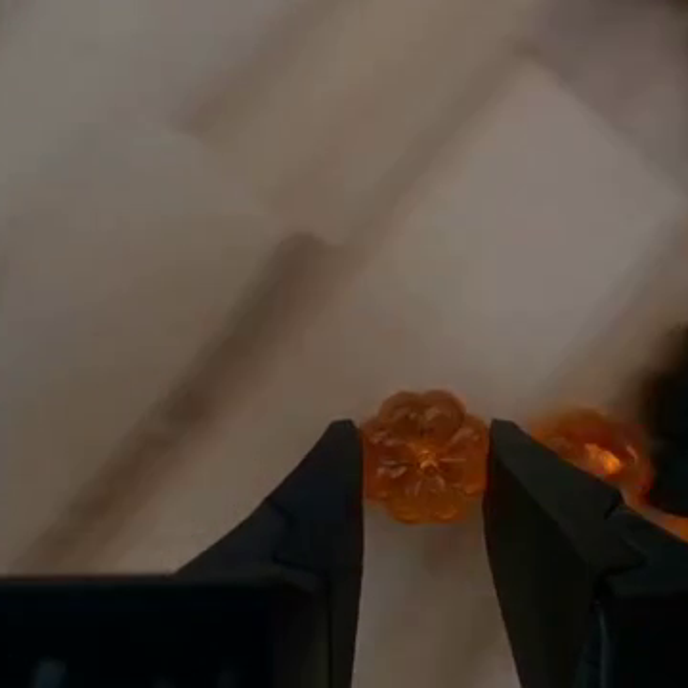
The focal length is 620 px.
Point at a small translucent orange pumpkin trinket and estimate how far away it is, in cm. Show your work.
Position in the image: (423, 438)
Edges: (425, 392), (425, 522)
Span in the image = 522 - 392 = 130 px
Physical span: about 2.2 cm
Distance = focal length * physical span / span in the image = 620 * 2.2 / 130 = 10.5 cm
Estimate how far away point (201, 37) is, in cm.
10.7
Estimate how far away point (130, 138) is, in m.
0.11
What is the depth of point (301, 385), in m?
0.11
